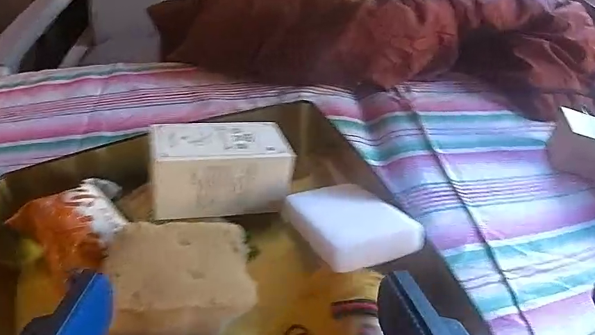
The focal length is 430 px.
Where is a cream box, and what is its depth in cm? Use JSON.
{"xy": [220, 178], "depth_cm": 29.1}
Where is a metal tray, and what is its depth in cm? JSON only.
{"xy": [326, 131], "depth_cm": 34.7}
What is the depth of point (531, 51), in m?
0.450
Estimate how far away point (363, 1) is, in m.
0.409
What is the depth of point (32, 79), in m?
0.517
